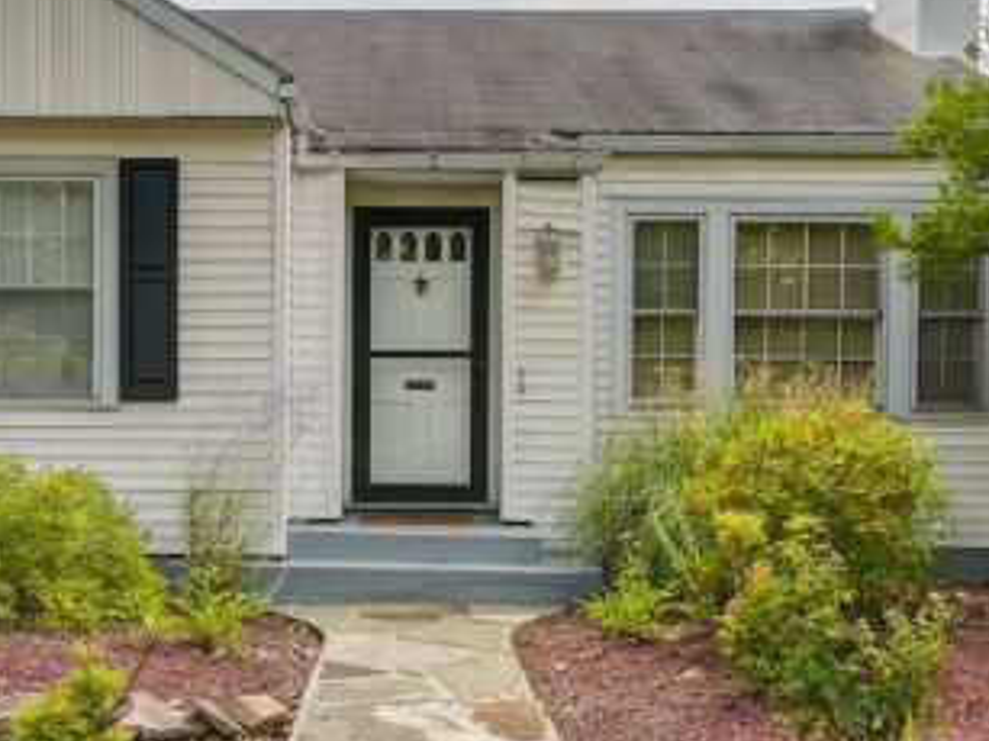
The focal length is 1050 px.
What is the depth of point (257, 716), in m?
4.092
